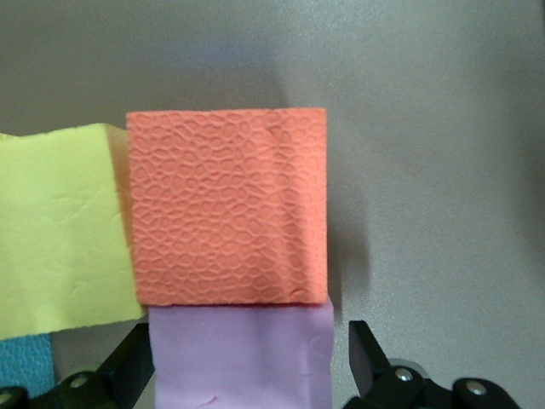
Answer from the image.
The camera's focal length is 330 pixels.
If the orange block near (227, 183) is dragged toward the yellow block near (66, 264), which side of the orange block near (227, 183) trails, left or right? Right
Switching this landscape shot to portrait by rotating it 90 degrees to the left, is the orange block near (227, 183) below or above the yellow block near (66, 264)? Above
